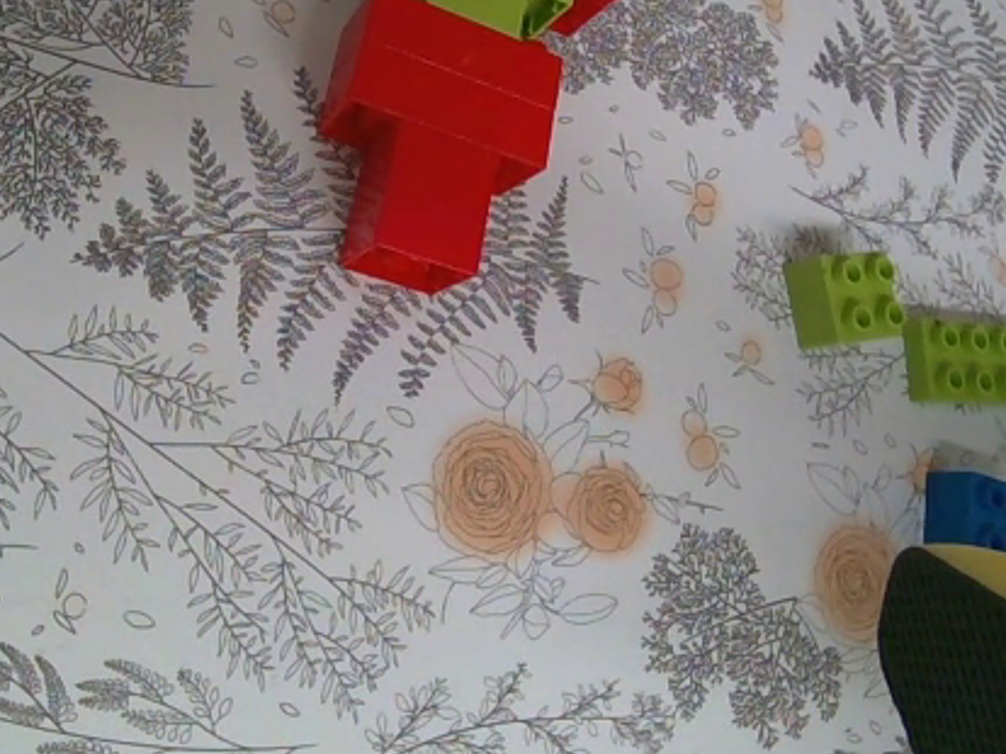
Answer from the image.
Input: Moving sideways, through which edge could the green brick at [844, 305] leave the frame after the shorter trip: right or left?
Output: Right.
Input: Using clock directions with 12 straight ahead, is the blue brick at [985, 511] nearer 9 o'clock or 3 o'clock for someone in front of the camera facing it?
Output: 9 o'clock.
